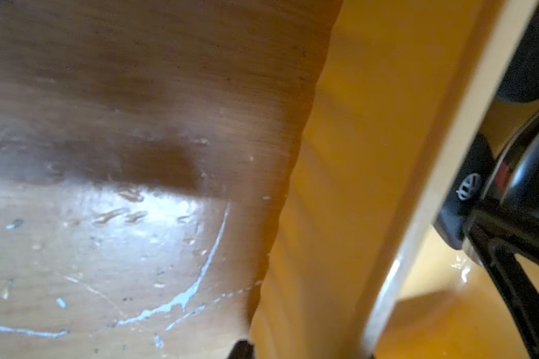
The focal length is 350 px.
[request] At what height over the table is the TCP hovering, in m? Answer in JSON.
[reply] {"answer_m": 0.05}
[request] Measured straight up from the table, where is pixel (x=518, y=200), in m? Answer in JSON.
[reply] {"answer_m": 0.03}
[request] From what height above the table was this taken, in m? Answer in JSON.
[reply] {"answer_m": 0.10}
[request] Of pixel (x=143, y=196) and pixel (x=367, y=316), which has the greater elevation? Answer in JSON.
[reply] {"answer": "pixel (x=367, y=316)"}
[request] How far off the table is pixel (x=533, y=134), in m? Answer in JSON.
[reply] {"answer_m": 0.03}
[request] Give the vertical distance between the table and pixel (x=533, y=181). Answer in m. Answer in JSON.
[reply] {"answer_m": 0.03}
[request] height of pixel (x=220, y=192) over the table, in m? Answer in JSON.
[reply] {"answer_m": 0.00}
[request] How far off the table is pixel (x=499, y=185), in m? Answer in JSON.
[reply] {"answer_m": 0.03}
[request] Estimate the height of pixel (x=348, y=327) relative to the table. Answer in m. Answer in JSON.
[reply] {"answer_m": 0.06}
